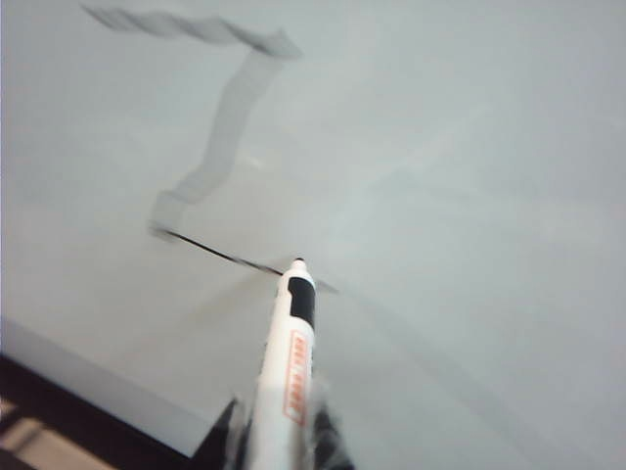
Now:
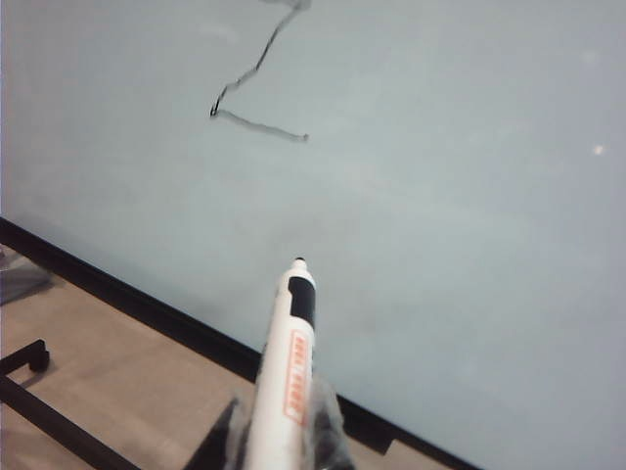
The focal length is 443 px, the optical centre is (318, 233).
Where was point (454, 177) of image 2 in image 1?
out of view
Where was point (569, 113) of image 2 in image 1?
out of view
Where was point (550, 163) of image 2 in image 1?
out of view
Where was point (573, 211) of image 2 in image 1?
out of view
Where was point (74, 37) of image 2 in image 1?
out of view
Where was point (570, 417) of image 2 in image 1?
out of view
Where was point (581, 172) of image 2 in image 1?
out of view
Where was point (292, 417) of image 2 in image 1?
moved
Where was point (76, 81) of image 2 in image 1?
out of view
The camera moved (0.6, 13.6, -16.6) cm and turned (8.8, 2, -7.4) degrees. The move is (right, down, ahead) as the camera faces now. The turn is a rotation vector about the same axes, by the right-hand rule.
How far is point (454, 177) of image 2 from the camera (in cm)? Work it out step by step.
In image 1: out of view, so can't triangulate
Depth by eye: about 32.1 cm
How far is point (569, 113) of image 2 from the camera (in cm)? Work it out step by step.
In image 1: out of view, so can't triangulate
Depth by eye: about 27.6 cm
